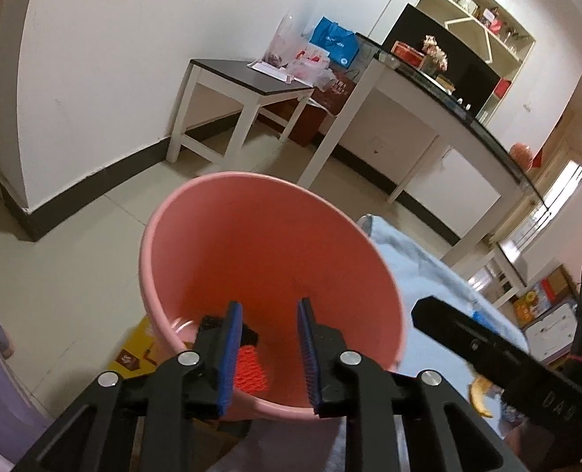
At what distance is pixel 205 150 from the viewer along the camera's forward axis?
993 mm

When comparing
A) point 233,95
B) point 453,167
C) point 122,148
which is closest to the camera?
point 122,148

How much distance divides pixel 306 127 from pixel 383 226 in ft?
5.12

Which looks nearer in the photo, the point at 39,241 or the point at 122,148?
the point at 39,241

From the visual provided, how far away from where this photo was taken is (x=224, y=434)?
0.961 ft

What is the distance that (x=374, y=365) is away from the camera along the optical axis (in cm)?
7.6

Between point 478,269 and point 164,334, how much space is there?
1.64 meters

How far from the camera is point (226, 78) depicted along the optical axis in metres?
0.79

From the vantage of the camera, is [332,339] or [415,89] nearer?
[332,339]

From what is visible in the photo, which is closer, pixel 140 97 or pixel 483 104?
pixel 140 97

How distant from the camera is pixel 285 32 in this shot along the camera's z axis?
120.2 centimetres

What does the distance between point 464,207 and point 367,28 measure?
1536 millimetres

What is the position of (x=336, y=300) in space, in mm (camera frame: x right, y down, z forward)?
(51, 71, 292)

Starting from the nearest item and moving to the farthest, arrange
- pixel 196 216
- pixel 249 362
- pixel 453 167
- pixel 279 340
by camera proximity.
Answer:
pixel 196 216
pixel 249 362
pixel 279 340
pixel 453 167

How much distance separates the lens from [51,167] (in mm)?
475

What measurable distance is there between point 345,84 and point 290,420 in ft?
5.95

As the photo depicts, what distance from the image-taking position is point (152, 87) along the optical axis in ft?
2.26

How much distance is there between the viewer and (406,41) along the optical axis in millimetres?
1165

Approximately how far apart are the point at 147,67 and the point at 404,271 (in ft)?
2.74

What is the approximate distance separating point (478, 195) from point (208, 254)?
2.23m

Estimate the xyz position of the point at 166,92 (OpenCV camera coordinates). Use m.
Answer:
(-0.423, -0.506, 0.776)

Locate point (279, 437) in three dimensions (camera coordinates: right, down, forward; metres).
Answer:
(-0.007, 0.212, 0.227)

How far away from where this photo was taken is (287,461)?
0.613 feet
